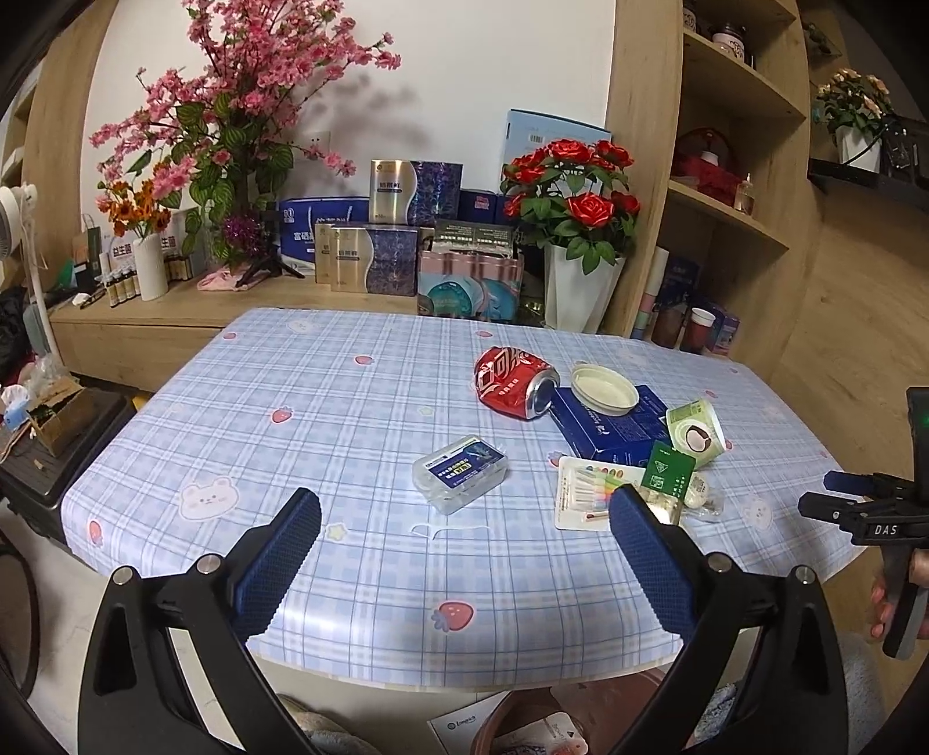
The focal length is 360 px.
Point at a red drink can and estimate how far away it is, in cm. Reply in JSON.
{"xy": [517, 384], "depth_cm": 43.7}
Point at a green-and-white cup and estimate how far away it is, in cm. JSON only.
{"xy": [695, 428], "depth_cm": 33.9}
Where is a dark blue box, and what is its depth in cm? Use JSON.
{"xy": [595, 436], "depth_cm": 34.7}
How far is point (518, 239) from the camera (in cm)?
73.1
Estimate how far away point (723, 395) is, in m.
0.557
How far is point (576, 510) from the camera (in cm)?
30.5
